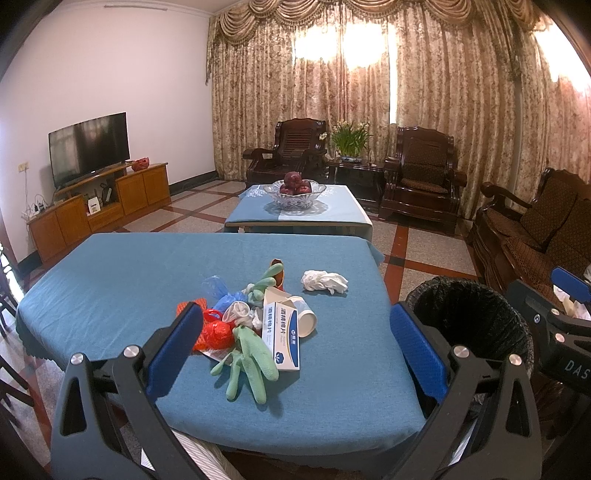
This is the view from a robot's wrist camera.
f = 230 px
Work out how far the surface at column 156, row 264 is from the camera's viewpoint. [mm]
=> roughly 590 millimetres
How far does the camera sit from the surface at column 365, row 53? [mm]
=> roughly 2058 millimetres
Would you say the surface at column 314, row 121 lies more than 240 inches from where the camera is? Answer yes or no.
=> no
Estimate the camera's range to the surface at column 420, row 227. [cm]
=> roughly 200.7 centimetres
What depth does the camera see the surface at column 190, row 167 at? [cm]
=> roughly 344.8 centimetres
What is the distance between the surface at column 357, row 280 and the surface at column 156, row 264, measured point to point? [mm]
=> roughly 573 millimetres
